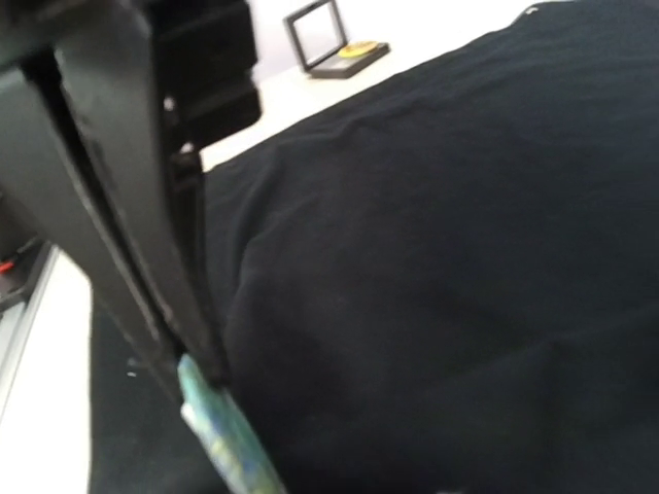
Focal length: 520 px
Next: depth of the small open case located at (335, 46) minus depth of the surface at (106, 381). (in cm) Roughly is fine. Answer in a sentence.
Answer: The small open case located at (335, 46) is more remote from the camera than the surface at (106, 381) by 28 centimetres.
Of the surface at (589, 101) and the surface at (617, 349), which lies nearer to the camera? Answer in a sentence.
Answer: Out of the surface at (589, 101) and the surface at (617, 349), closest to the camera is the surface at (617, 349).
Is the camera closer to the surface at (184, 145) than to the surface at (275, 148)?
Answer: yes
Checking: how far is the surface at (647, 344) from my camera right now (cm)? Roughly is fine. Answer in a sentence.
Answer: Along the camera's viewing axis, the surface at (647, 344) is 17 centimetres out.
